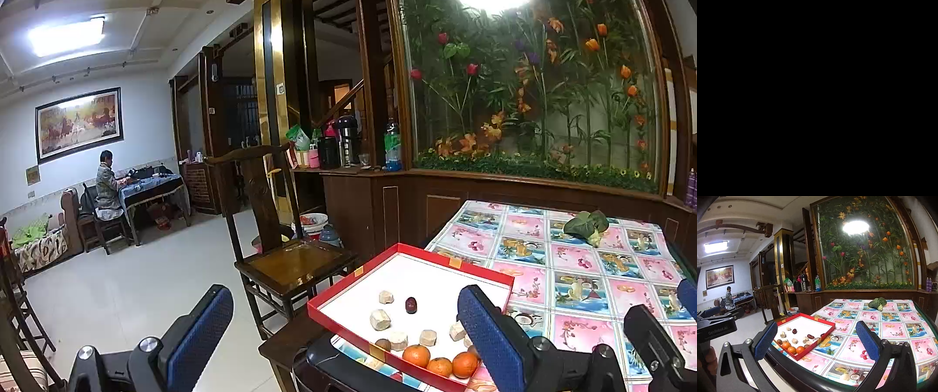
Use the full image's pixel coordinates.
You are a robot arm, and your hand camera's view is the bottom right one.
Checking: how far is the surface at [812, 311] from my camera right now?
about 183cm

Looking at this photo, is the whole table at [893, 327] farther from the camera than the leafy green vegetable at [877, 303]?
no

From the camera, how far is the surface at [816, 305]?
about 182cm

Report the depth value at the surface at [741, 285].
about 368cm

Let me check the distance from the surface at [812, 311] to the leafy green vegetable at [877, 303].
about 141cm

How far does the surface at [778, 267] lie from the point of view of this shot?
about 231cm

